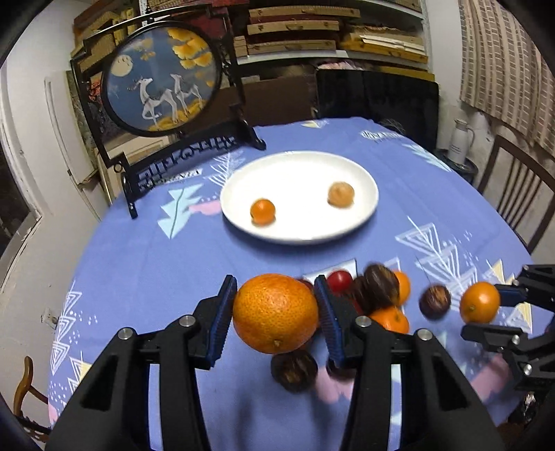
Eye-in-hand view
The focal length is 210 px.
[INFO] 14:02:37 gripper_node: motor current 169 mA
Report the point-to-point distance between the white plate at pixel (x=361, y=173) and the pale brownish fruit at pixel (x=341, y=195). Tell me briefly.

83 millimeters or so.

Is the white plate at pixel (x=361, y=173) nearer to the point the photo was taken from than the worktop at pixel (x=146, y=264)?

nope

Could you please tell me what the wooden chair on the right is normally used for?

It is normally used for sitting on.

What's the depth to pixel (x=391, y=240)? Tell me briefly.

It's about 269 millimeters away.

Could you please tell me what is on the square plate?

The plate is round; it holds two fruits.

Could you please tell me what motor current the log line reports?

169 mA

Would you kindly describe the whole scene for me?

A robot gripper is holding up a round fruit above a table in a room. More fruit lies on the table, some of it in a loose group and some on a plate. Shelves stacked with boxes stand against the back wall, and part of another robotic arm shows at the right edge.

